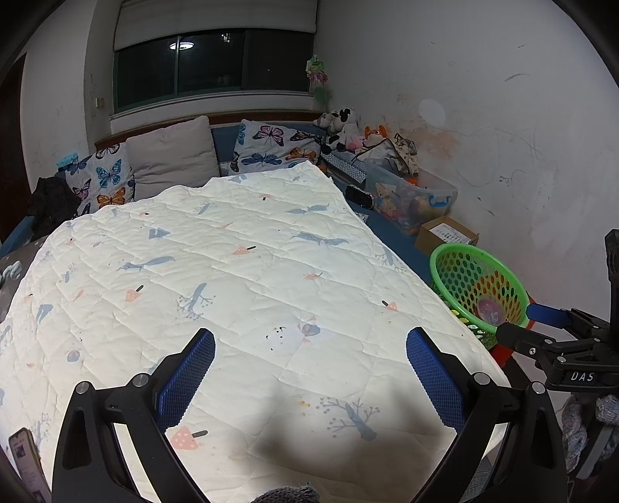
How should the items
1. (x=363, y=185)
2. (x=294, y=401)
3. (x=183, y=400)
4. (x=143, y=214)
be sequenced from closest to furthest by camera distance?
1. (x=183, y=400)
2. (x=294, y=401)
3. (x=143, y=214)
4. (x=363, y=185)

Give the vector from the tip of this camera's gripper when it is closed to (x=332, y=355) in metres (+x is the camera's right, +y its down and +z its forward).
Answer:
(0.025, 0.059, 0.101)

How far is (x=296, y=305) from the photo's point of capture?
280mm

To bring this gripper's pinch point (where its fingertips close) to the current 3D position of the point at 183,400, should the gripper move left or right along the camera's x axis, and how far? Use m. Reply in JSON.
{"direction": "left", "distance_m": 0.047}

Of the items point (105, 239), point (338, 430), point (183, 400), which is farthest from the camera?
point (105, 239)

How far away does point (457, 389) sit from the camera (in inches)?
2.41

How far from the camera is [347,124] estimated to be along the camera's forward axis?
145.1 centimetres

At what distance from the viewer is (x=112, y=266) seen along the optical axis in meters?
0.298

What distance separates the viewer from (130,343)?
206mm

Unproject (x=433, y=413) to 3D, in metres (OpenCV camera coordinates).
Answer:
(0.122, 0.148, 0.177)

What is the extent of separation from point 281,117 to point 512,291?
194.7cm

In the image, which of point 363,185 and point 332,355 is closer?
point 332,355

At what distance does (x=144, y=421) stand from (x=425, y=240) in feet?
3.330

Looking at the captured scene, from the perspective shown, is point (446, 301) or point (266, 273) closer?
point (266, 273)

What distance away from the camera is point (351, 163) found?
139.1cm

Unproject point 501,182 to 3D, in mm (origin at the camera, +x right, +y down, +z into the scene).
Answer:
(818, -344, 721)

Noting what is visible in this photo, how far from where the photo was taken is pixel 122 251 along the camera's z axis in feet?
1.084

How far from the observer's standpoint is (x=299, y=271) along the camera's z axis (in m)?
0.328

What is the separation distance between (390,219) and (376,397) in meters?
1.009

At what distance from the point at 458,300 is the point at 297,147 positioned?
4.507ft

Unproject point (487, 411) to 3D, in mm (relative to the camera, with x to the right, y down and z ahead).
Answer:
(54, 45, 46)

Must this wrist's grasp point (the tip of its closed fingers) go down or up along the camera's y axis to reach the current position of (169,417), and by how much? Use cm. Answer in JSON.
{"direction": "down", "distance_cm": 1.7}

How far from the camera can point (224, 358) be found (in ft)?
0.707

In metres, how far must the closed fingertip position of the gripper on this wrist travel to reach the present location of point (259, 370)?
0.116

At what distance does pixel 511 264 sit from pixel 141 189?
206.6cm

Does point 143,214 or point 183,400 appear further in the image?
point 143,214

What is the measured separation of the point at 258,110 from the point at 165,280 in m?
2.108
